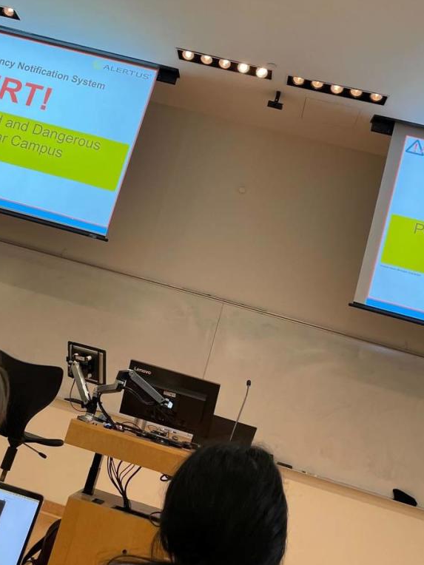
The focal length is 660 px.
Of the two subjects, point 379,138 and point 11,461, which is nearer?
point 11,461

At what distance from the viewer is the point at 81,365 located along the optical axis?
11.6 feet

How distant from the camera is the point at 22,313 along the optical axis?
5.43 metres

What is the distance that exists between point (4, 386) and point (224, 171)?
4673mm

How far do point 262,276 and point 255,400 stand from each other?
1.00 m

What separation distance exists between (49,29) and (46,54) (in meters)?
0.20

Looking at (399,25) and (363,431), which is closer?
(399,25)

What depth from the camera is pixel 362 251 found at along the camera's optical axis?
5.49 m

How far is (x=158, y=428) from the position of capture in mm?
3498

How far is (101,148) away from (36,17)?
110 centimetres

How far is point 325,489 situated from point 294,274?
65.5 inches

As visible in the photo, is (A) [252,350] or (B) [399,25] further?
(A) [252,350]

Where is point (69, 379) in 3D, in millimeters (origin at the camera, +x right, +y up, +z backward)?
(-1136, -766, -5328)

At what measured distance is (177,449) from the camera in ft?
8.79

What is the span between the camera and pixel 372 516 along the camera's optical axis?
5.16m

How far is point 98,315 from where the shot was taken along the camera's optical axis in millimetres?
5442

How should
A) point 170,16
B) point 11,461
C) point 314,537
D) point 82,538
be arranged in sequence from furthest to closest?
point 314,537, point 170,16, point 11,461, point 82,538

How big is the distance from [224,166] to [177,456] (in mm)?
3531

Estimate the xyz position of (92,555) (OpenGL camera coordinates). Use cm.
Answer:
(-46, -106, -267)

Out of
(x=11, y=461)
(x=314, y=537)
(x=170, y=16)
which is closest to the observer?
(x=11, y=461)

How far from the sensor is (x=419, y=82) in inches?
168

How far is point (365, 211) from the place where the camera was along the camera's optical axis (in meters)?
5.55

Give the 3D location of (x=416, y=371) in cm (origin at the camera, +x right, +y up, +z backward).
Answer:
(160, -69, -531)
